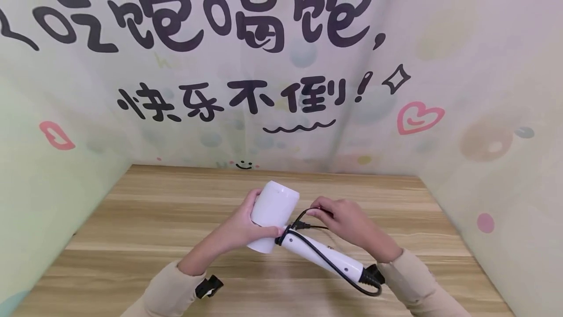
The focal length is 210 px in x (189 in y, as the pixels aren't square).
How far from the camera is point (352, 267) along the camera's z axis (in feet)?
0.99

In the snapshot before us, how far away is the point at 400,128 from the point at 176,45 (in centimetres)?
60.9

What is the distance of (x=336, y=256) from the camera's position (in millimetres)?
310

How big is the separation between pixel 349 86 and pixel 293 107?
0.14 meters

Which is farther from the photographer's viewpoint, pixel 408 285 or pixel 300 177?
pixel 300 177

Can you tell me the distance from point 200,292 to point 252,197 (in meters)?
0.16

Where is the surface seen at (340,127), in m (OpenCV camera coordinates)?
(0.166, -0.097, 0.595)

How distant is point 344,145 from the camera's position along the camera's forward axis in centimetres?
65.2

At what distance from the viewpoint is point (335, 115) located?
55.9cm

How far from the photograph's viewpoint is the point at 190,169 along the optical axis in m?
0.71

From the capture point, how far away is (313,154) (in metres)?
0.67

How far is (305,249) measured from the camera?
31.9 cm

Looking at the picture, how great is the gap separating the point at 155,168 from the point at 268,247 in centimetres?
55.2

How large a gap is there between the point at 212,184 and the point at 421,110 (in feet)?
2.14

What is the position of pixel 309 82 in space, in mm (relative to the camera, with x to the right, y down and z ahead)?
(61, -190, 477)

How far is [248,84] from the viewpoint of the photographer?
19.41 inches

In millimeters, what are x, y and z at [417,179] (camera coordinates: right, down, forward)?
(493, 87, 769)

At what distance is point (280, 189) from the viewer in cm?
34.0

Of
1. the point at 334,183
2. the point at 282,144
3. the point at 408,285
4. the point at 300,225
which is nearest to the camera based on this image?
the point at 408,285

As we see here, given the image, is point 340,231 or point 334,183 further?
point 334,183

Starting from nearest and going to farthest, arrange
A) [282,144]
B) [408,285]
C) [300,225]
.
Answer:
[408,285] → [300,225] → [282,144]

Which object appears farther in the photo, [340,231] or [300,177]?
[300,177]

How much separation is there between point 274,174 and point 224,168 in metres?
0.17
